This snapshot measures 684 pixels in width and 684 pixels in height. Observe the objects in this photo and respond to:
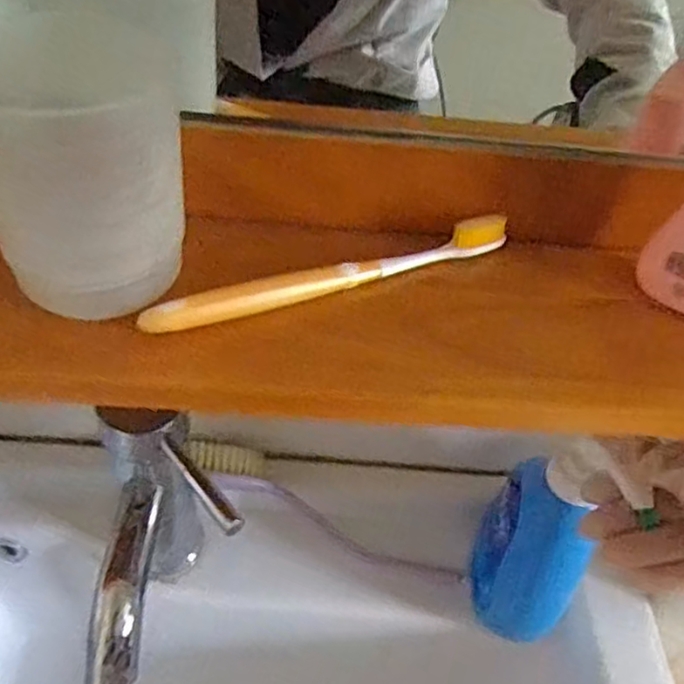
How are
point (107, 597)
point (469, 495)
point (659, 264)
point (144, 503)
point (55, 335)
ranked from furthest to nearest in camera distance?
1. point (469, 495)
2. point (144, 503)
3. point (107, 597)
4. point (659, 264)
5. point (55, 335)

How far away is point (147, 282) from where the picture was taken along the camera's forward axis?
289mm

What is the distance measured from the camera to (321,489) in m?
0.548

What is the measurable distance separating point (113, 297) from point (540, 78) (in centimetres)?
67.0

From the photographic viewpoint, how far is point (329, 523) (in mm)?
552

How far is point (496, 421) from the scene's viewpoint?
0.290 metres

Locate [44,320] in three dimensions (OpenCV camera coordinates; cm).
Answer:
(-12.6, -0.9, 29.2)

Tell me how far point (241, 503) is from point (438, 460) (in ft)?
0.516

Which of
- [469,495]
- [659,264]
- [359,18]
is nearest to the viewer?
[659,264]

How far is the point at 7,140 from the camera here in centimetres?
24.4

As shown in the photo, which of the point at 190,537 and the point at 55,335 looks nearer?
the point at 55,335

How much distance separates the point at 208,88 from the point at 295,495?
0.311 m

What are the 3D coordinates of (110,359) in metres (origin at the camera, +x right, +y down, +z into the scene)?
(-0.096, 0.007, 0.288)

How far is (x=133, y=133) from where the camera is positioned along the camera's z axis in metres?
0.250

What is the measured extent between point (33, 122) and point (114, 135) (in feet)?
0.086

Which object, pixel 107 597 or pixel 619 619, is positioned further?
pixel 619 619

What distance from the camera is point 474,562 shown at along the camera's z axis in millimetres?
531

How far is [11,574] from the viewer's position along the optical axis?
55.6 centimetres

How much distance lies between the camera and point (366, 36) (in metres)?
0.739

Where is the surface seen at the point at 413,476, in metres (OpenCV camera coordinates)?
(0.057, 0.107, 0.552)

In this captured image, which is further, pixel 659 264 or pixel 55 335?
pixel 659 264

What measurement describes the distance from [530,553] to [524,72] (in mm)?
580

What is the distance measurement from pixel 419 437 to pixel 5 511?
1.105ft
